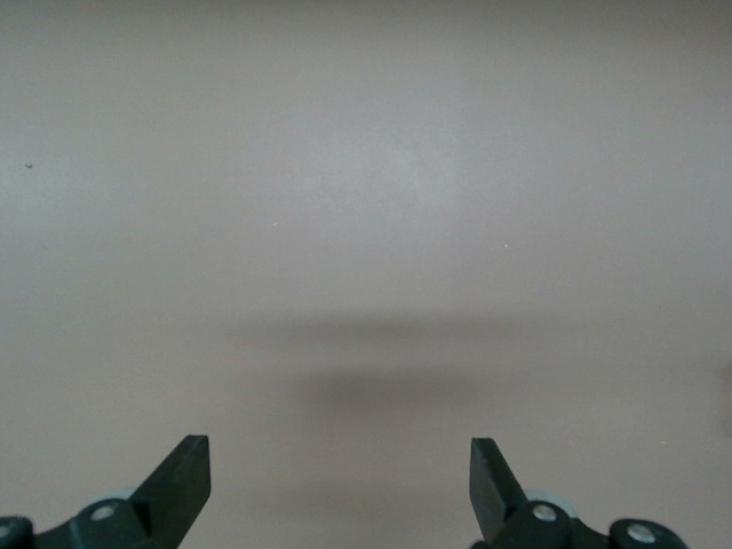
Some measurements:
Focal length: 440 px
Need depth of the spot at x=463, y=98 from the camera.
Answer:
494 mm
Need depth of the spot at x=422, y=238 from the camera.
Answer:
516 mm
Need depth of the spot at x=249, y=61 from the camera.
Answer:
500 mm
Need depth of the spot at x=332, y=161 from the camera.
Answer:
510 mm
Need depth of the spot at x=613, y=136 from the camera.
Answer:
491 mm
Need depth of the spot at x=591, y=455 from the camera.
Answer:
539 mm
